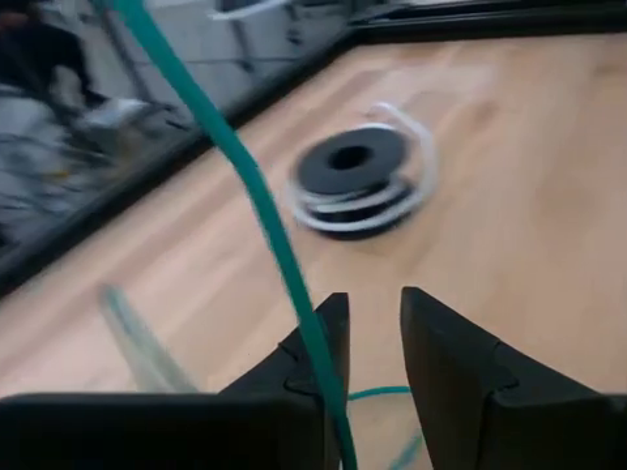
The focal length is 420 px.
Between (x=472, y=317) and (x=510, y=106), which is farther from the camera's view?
(x=510, y=106)

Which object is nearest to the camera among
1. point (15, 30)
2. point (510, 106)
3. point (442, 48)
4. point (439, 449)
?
point (439, 449)

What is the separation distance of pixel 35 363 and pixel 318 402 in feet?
0.757

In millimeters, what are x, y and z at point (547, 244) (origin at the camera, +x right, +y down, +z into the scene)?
(112, 5, 195)

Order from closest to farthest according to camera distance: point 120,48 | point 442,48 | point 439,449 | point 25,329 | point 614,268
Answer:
1. point 439,449
2. point 614,268
3. point 25,329
4. point 442,48
5. point 120,48

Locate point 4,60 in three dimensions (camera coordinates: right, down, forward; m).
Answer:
(-1.601, -0.906, 2.277)

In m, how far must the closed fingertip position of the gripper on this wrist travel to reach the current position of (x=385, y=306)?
0.088

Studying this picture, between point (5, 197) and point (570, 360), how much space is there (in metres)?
2.780

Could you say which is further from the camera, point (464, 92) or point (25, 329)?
point (464, 92)

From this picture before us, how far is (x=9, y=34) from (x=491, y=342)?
287.7cm

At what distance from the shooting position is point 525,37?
1.309 feet

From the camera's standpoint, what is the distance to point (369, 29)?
0.496 m

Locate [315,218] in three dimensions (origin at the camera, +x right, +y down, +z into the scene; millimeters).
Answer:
(2, -10, 251)

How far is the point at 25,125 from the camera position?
262.1 centimetres

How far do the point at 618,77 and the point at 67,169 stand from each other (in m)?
2.900

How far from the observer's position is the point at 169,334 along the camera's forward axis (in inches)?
8.61

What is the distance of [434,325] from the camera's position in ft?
0.264

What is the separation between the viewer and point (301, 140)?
35.4 cm

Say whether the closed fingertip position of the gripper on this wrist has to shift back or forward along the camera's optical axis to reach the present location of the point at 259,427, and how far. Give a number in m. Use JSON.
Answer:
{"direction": "back", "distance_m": 0.074}

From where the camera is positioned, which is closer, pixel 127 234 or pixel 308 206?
pixel 308 206

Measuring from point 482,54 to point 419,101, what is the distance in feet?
0.337

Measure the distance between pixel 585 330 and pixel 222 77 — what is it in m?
3.499

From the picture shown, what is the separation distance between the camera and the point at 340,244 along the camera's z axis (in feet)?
0.778

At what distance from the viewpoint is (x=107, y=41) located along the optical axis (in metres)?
2.619

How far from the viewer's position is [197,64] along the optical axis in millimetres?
3797

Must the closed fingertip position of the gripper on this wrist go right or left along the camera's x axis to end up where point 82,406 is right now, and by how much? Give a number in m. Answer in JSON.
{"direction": "left", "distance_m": 0.035}

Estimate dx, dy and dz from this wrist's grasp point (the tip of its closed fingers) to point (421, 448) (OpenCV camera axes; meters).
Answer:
(0.021, 0.053, 0.033)
